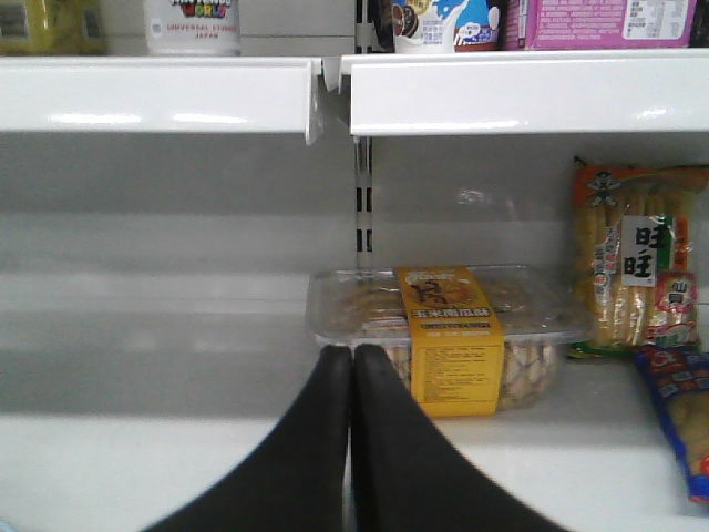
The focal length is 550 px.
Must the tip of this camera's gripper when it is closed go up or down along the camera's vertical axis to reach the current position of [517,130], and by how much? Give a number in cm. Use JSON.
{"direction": "up", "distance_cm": 7.7}

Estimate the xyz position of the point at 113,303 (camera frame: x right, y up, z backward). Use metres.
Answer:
(-0.303, -0.067, -0.689)

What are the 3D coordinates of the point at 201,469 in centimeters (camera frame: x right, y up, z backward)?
(-12.0, -17.1, -42.8)

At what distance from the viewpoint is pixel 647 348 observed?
1.754 feet

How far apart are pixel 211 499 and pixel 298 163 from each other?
1.863 feet

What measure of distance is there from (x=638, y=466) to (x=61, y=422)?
0.48 meters

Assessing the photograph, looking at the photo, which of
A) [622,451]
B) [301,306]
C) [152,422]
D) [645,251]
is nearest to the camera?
[622,451]

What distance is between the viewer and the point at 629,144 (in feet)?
1.91

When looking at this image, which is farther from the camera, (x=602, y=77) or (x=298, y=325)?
(x=298, y=325)

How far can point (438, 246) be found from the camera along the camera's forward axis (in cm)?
63.7

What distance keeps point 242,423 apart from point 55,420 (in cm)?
16.8

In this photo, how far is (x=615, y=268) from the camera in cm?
54.9

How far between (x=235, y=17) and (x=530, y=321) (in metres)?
0.32

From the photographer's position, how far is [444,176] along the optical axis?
60.9cm

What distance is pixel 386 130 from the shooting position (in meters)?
0.22

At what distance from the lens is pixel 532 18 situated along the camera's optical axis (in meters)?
0.30

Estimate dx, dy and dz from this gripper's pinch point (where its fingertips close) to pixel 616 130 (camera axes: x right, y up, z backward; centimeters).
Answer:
(10.1, 7.6, -9.4)

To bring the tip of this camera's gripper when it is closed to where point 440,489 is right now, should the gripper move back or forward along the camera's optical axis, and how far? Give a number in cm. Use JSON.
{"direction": "back", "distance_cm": 5.3}

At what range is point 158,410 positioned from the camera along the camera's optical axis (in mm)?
502

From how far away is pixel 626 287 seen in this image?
0.55 meters

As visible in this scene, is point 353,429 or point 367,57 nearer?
point 353,429

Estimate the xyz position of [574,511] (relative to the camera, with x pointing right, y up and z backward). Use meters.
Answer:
(0.149, -0.179, -0.378)

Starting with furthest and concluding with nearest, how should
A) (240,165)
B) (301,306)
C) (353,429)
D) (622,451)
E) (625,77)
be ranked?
(301,306) → (240,165) → (622,451) → (625,77) → (353,429)

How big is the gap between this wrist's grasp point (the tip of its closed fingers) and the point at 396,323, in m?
0.34

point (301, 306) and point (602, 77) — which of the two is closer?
point (602, 77)

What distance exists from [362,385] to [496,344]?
0.36 metres

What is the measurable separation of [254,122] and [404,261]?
0.42 m
